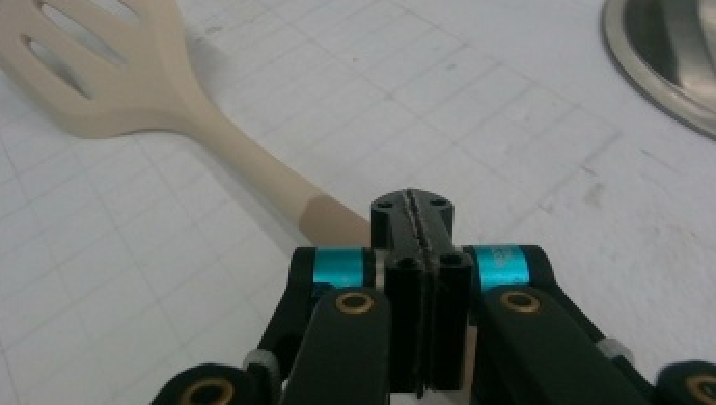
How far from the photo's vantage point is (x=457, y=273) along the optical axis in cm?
7.0

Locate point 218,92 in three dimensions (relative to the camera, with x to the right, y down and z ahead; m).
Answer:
(-0.064, -0.050, 0.209)

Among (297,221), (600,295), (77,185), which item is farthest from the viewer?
(77,185)

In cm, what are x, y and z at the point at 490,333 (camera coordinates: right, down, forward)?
(1.8, 1.8, 6.2)

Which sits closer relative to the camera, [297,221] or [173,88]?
[297,221]

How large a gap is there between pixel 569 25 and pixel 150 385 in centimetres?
22.2

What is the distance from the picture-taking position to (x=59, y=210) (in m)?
0.18

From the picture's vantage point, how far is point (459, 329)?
7.2cm

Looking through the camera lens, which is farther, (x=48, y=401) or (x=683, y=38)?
(x=683, y=38)

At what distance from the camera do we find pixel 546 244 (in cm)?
14.5

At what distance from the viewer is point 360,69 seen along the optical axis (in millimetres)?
206

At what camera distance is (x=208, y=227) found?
6.50 inches

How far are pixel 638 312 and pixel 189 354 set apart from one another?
0.440ft

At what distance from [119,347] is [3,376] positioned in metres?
0.04

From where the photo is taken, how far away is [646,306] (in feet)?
0.42

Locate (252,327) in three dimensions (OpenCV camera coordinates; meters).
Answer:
(-0.033, 0.039, 0.140)

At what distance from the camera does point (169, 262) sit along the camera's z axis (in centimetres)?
15.8

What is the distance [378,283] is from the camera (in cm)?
7.5

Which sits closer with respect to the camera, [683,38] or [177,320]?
[177,320]

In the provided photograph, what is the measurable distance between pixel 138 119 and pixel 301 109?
0.237ft

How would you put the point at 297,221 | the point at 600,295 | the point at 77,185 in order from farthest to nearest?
the point at 77,185
the point at 297,221
the point at 600,295

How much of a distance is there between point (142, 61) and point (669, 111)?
21.5 centimetres

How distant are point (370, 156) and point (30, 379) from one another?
13.5 centimetres
